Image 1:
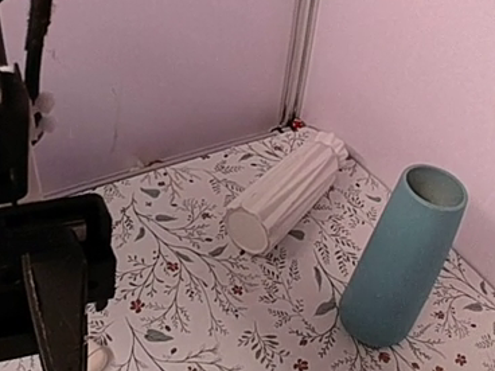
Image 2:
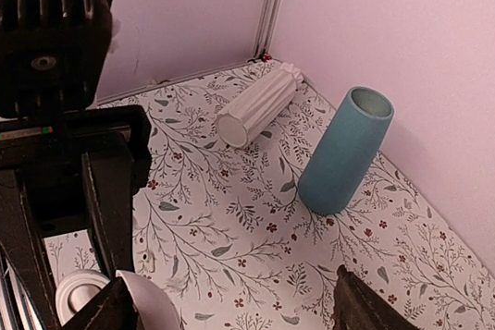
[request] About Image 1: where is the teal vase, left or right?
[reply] Right
